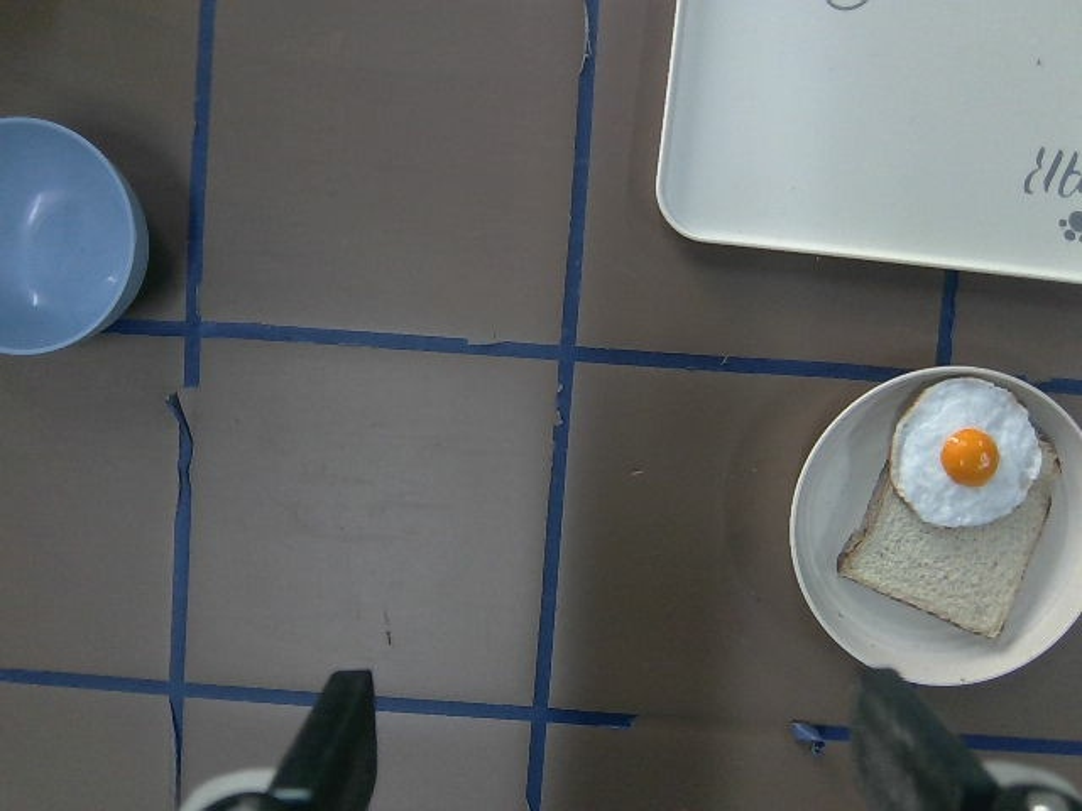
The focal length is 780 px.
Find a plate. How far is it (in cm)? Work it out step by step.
Position in the image: (885, 632)
Opposite edges: (935, 369), (935, 683)
Size in the image = 683 - 369 = 314 px
Physical size ~ 19.7 cm
Depth = focal length * physical size / size in the image = 780 * 19.7 / 314 = 48.9 cm
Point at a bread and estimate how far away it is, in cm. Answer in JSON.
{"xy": [959, 575], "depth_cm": 48.9}
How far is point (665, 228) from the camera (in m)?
0.498
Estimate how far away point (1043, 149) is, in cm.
49.2
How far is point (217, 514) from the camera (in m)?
0.512
